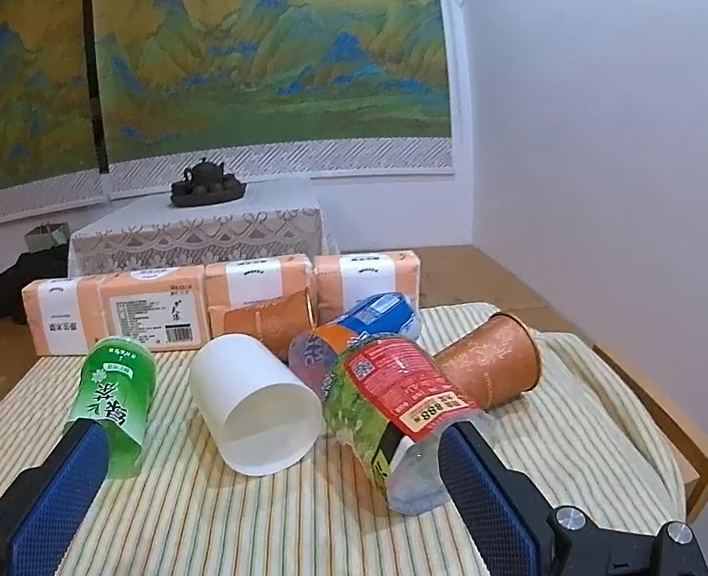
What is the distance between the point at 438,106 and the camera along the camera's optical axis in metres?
1.74

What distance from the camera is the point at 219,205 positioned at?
1247mm

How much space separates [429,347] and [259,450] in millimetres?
230

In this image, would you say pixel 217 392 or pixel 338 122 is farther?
pixel 338 122

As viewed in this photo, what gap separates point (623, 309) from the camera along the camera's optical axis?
3.258ft

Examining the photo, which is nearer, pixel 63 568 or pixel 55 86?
pixel 63 568

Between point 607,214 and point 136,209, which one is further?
point 136,209

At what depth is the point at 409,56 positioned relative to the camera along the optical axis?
1.65 m

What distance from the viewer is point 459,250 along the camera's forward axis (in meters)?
1.91

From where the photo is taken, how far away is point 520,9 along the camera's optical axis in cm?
119.0

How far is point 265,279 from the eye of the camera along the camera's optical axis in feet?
1.47

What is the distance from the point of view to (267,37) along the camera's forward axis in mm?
1546

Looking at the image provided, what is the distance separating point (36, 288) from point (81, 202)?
4.982 ft

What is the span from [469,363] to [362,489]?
4.80 inches

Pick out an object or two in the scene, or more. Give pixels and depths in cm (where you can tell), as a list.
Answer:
- white wall [624,165]: 92.4 cm
- blue-orange cup [355,331]
- striped tablecloth [241,553]: 21.8 cm
- green cup [117,401]: 26.5 cm
- green-and-red cup [394,411]: 24.0 cm
- white cup [258,409]: 27.3 cm

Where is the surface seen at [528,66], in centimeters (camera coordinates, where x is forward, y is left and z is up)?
(125.4, -61.6, 72.8)

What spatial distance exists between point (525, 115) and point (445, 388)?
139.3cm

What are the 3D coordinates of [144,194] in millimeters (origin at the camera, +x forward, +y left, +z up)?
(1694, 887, 412)
